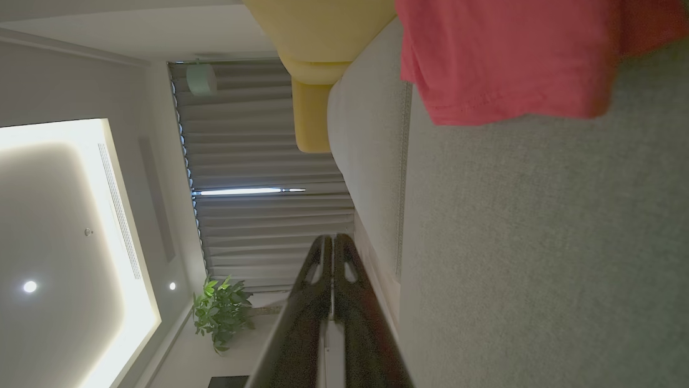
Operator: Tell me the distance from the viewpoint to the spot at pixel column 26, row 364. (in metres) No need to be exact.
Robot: 1.8
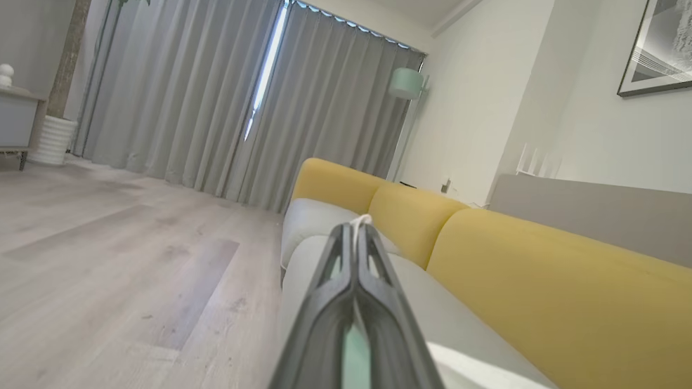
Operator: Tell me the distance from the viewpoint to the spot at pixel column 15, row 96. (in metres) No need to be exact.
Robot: 1.9
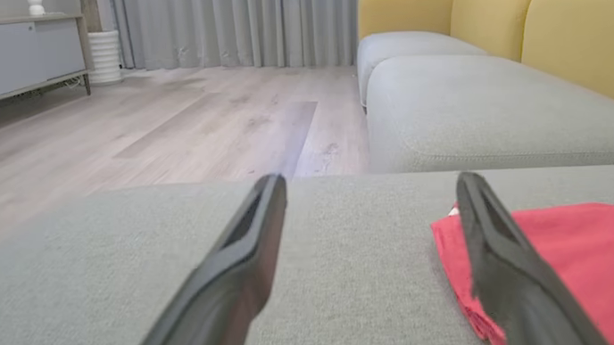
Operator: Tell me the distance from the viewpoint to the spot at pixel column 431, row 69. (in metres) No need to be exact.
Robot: 1.2
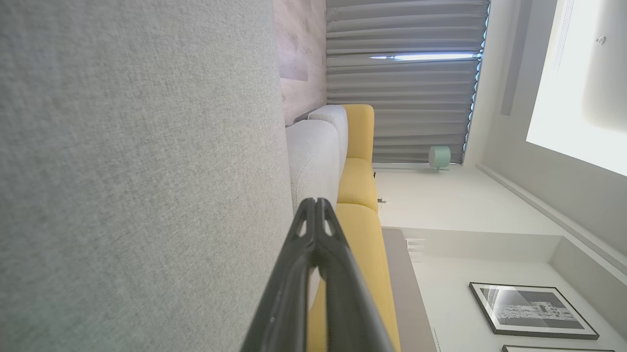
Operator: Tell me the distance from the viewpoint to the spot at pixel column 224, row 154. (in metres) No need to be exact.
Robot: 0.2
